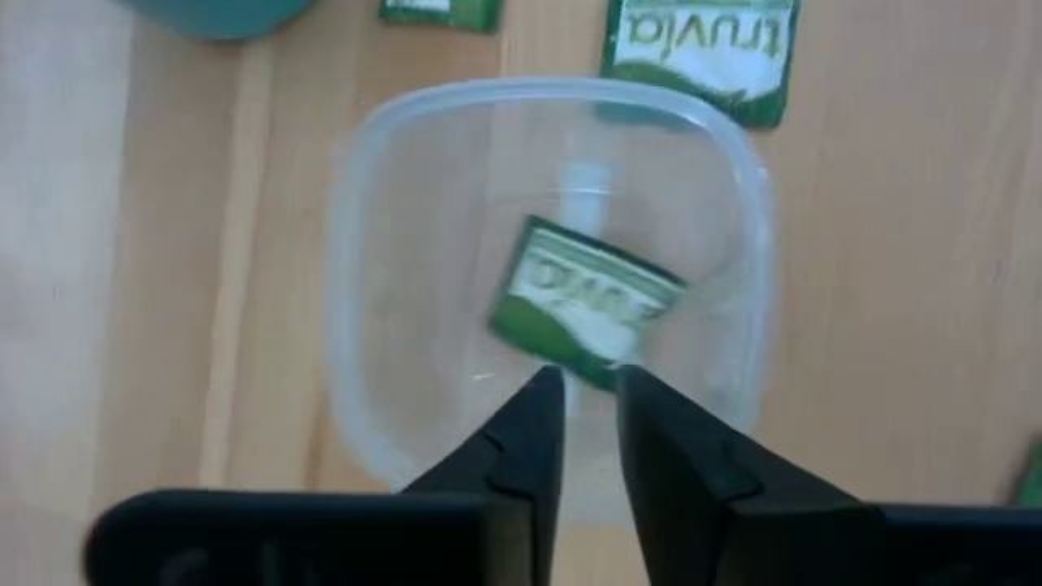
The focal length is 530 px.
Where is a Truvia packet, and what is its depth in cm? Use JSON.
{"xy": [582, 301], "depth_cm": 14.7}
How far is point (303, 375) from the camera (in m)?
0.18
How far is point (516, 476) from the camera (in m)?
0.06
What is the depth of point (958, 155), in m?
0.14
